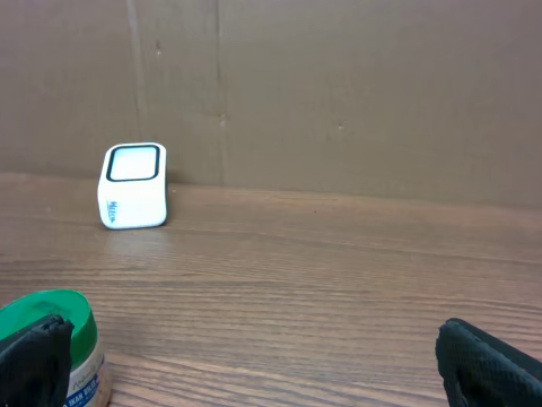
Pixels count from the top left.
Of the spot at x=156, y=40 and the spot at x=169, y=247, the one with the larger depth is the spot at x=156, y=40.
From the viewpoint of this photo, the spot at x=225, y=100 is 59.7 cm away.
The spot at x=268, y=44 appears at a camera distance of 55.2 cm.
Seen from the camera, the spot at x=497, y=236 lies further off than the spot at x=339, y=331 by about 16.7 cm.
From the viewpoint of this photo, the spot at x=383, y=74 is 54.5 cm away.
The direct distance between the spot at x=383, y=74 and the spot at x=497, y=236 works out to 28.3 cm.
